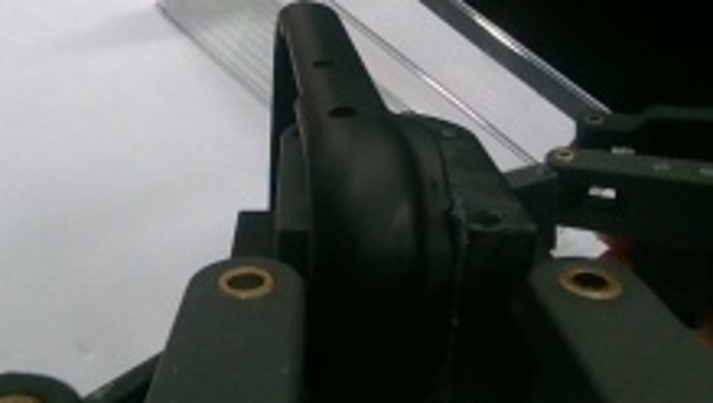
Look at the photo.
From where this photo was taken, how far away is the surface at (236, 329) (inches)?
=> Roughly 2.6 inches from the viewpoint.
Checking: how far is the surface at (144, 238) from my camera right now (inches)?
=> Looks like 10.9 inches.
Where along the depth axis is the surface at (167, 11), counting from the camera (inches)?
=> I'd say 15.3 inches.
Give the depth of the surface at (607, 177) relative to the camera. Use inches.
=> It's 7.0 inches away.
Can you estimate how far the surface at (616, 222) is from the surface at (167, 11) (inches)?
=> ~11.5 inches
